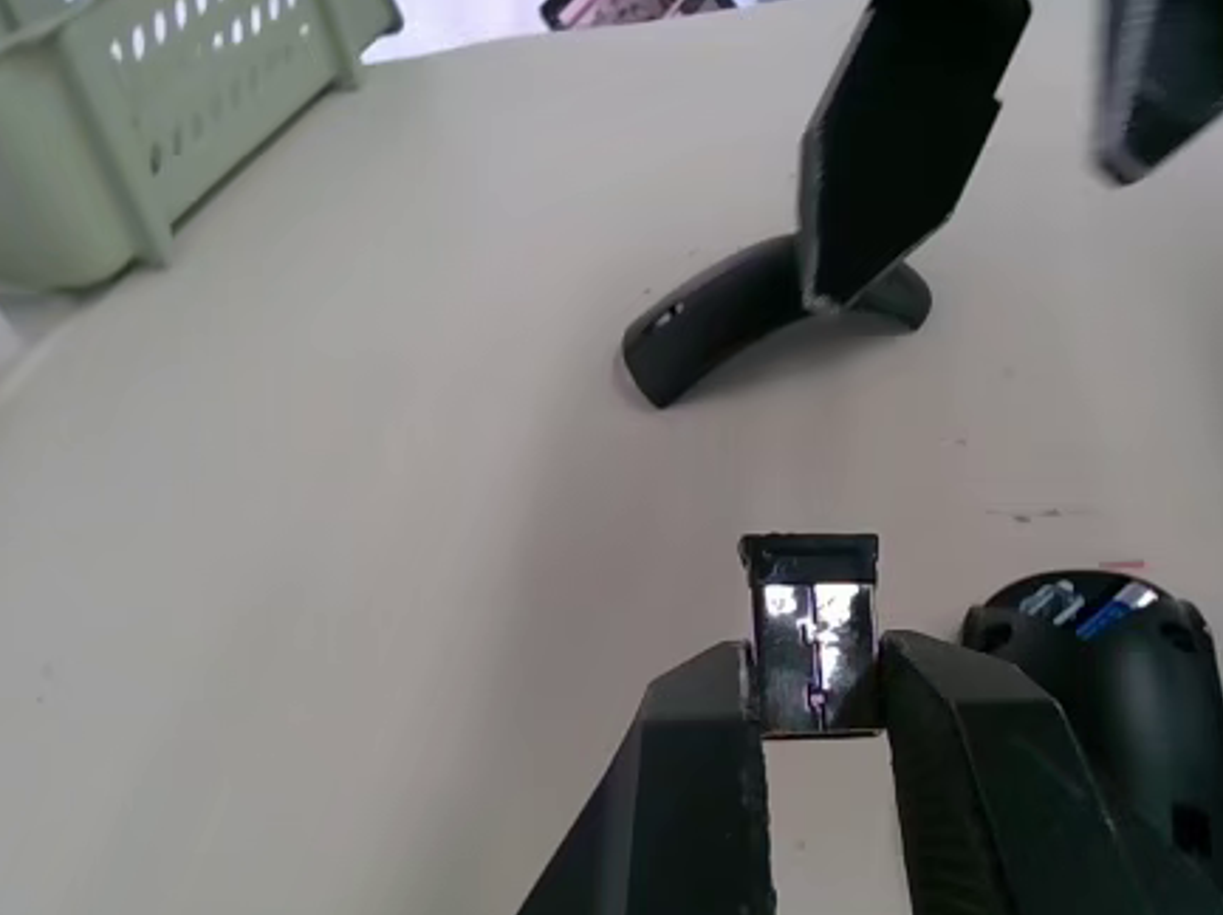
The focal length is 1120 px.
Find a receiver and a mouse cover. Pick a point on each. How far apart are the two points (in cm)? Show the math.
Receiver: at (814, 625), depth ~ 9.8 cm
Mouse cover: at (758, 314), depth ~ 37.6 cm
Offset across the image ~ 9.2 cm
Depth offset = 37.6 - 9.8 = 27.8 cm
Distance = sqrt(offset across the image**2 + depth offset**2) = sqrt(9.2**2 + 27.8**2) = 29.3 cm
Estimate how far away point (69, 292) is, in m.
0.537
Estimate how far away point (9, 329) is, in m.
0.512
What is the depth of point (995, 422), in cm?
33.5
